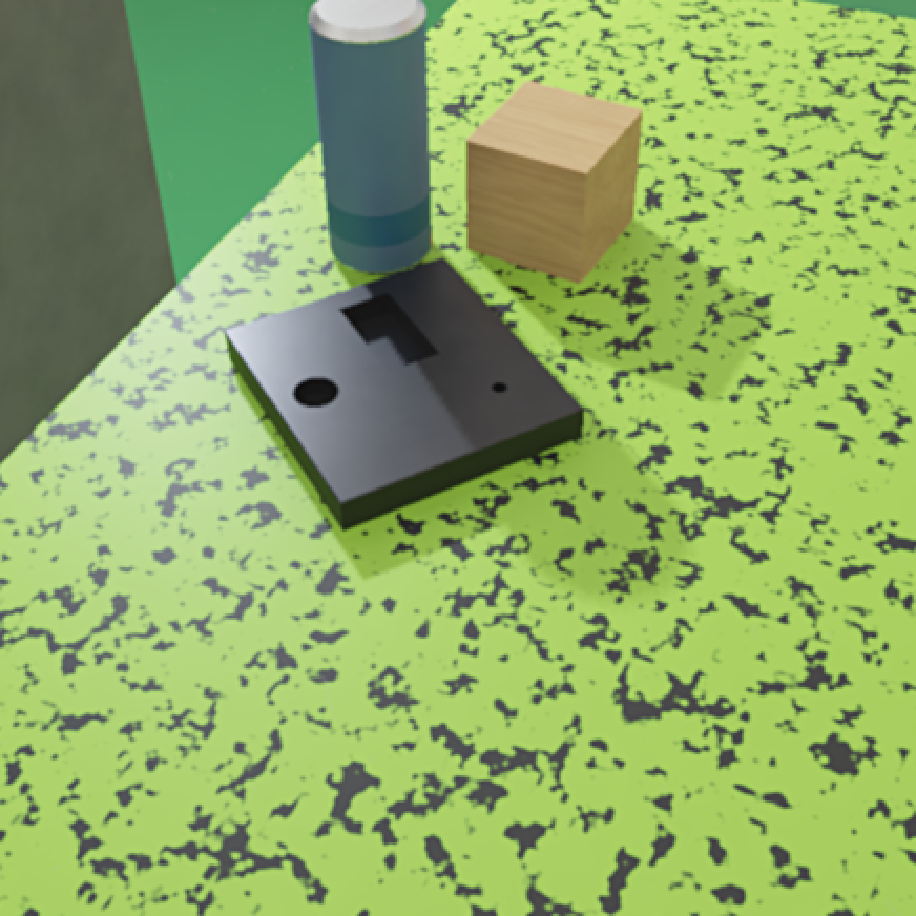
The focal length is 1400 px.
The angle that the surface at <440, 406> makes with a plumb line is 90 deg.
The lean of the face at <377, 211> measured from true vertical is 0 deg.
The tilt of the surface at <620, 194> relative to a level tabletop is 90 deg.
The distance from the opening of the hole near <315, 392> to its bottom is 0.4 inches.
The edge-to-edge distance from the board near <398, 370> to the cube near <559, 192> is 1.2 inches.
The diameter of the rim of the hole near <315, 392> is 0.8 inches.
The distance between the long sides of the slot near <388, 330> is 1.0 inches.
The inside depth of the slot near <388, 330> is 0.5 inches.
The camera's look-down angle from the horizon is 44 deg.
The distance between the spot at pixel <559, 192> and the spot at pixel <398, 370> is 4.8 inches.
